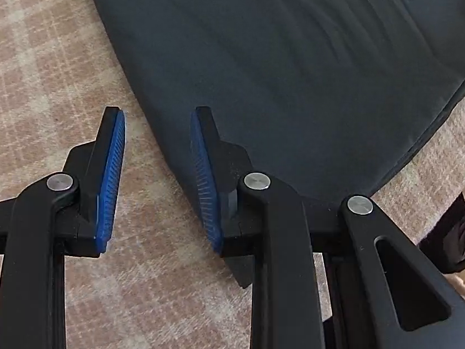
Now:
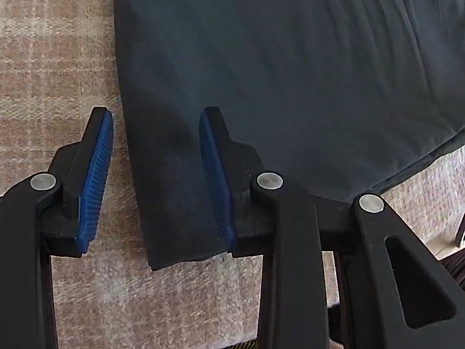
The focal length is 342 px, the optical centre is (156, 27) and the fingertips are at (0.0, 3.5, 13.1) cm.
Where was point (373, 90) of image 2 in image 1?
[376, 78]
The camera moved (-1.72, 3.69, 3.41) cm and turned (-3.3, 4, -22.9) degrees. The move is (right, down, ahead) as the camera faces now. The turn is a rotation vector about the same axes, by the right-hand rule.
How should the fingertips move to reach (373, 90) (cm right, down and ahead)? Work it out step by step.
Same point in image 1: (376, 78)
Lens distortion: large, but it mostly cancels out here
With the camera's turn undone = (376, 78) rotated by (3.3, -4, 22.9) degrees = (311, 130)
Parallax in x = 311 - 373 = -62 px
Pixels from centre = 311 - 156 = 155 px
Depth = (focal length * move right - pixels from centre * move ahead) / parallax = (342 * (-1.72) - 155 * 3.41) / (-62) = (-588.24 - 528.55) / (-62) = -1116.79 / (-62) = 18.0 cm
Right of the camera ≈ 13.6 cm
Down from the camera ≈ 4.0 cm
From the fingertips = (right, down, depth) - fingertips = (13.6, 4.0, 18.0) - (0.0, 3.5, 13.1) = (13.6, 0.5, 4.9) cm
Between the fingers? no
